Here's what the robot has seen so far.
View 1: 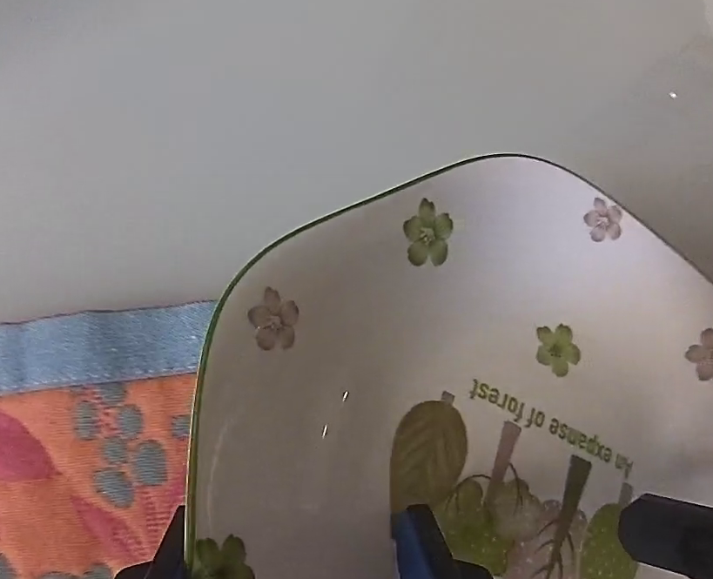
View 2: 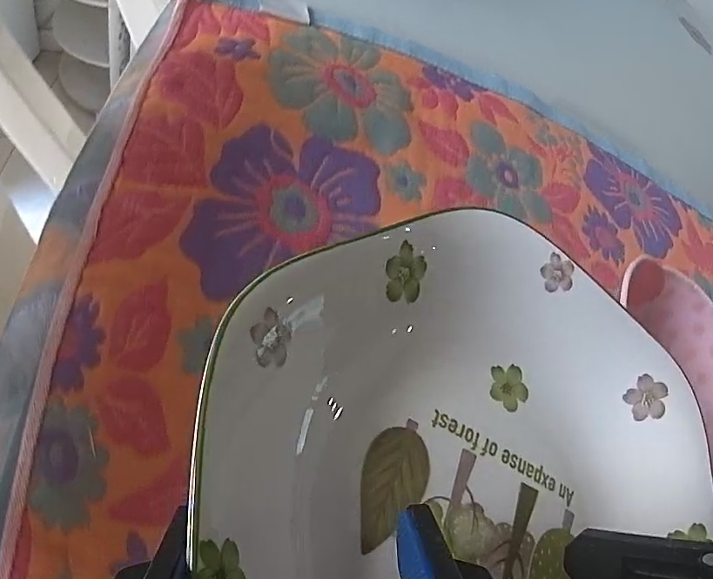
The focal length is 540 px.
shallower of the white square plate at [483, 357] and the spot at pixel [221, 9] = white square plate at [483, 357]
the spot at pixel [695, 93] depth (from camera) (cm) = 59.6
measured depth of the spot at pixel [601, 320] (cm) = 16.7
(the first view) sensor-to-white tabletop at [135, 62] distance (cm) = 18.5
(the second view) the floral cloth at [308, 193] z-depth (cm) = 27.3
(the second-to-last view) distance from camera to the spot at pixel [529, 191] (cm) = 14.9
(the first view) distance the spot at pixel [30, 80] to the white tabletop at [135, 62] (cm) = 4.3
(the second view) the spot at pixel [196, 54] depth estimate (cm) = 28.7
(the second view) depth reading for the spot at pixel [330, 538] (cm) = 11.5
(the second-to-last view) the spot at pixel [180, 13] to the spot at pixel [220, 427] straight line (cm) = 18.1
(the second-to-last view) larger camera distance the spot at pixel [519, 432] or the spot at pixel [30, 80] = spot at pixel [30, 80]
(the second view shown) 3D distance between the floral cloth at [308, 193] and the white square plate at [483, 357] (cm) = 14.9
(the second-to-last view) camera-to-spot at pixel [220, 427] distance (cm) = 10.0
